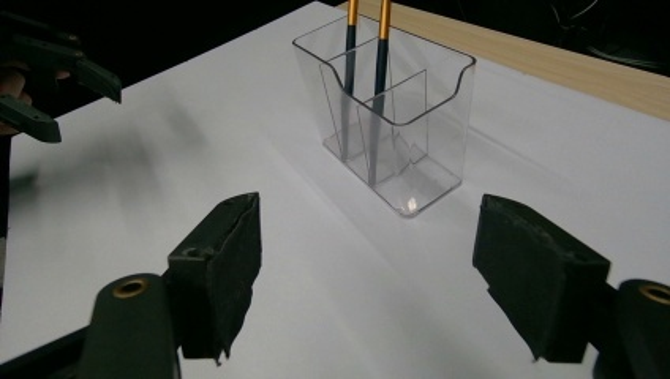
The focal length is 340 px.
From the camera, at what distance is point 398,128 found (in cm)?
19.2

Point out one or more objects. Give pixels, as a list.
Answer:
- clear plastic holder [391, 119]

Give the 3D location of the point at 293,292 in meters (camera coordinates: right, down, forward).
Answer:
(-0.028, 0.070, 0.232)

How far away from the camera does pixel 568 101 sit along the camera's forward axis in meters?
0.30

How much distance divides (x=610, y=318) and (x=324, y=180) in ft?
0.81

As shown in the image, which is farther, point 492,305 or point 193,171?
point 193,171

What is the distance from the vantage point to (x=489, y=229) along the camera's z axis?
0.09 metres

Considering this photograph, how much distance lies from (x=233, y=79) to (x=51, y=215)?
262 mm

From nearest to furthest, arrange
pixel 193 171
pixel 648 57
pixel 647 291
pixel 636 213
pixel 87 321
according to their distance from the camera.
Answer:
pixel 647 291
pixel 636 213
pixel 87 321
pixel 193 171
pixel 648 57

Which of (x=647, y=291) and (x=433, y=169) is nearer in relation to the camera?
(x=647, y=291)

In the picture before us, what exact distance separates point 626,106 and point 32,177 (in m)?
0.64

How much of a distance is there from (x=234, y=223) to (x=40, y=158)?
494mm

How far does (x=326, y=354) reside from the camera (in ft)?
0.66

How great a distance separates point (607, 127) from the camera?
10.85 inches

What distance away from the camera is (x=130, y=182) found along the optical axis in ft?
1.18

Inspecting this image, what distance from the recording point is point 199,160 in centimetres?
36.0

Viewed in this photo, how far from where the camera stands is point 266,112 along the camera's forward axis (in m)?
0.39

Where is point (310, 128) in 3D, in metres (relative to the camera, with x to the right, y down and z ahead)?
(-0.025, -0.063, 0.357)
